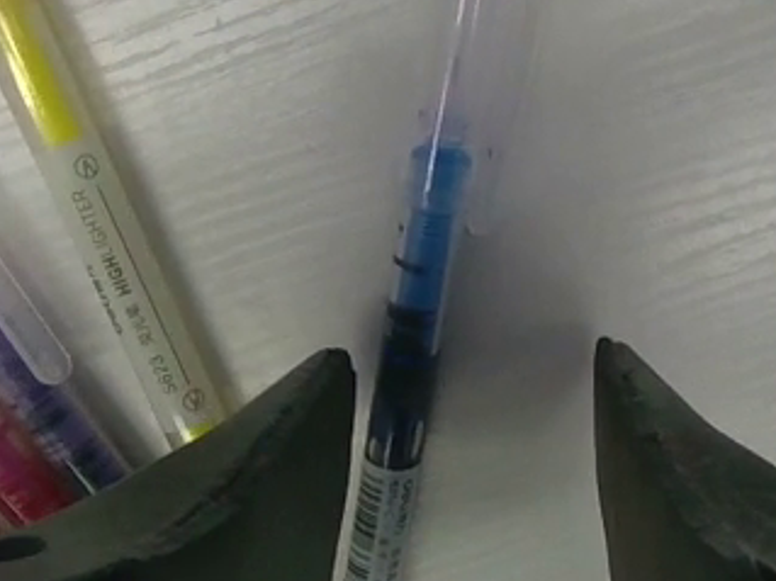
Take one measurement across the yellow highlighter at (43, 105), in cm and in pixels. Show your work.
Actual size ≈ 1.0 cm
Edge pixels: (17, 118), (82, 88)
Apparent size = sqrt((82 - 17)^2 + (118 - 88)^2) = 72 px
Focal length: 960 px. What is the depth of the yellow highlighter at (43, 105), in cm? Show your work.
Distance from the camera = focal length * actual size / apparent size = 960 * 1.0 / 72 = 13.3 cm
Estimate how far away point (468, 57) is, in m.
0.143
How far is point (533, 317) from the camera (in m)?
0.157
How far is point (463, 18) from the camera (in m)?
0.142
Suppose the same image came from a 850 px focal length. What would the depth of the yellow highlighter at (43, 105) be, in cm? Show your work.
Distance from the camera = focal length * actual size / apparent size = 850 * 1.0 / 72 = 11.8 cm
